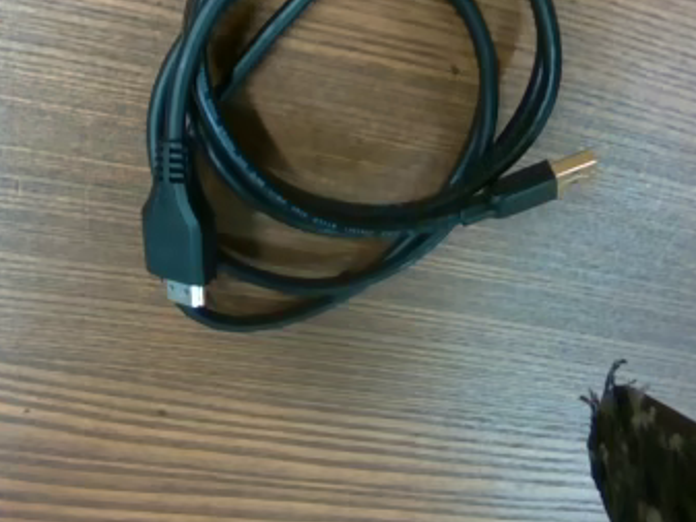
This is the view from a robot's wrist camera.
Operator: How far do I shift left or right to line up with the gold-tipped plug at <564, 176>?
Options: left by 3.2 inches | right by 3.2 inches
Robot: right by 3.2 inches
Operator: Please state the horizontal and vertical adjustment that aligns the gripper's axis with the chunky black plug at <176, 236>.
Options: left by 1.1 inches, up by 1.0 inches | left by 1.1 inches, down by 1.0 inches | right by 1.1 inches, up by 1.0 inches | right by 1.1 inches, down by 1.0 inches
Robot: left by 1.1 inches, down by 1.0 inches
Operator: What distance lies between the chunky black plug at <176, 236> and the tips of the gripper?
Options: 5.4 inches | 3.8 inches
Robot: 3.8 inches
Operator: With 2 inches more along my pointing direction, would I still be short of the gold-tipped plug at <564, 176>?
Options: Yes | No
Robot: Yes
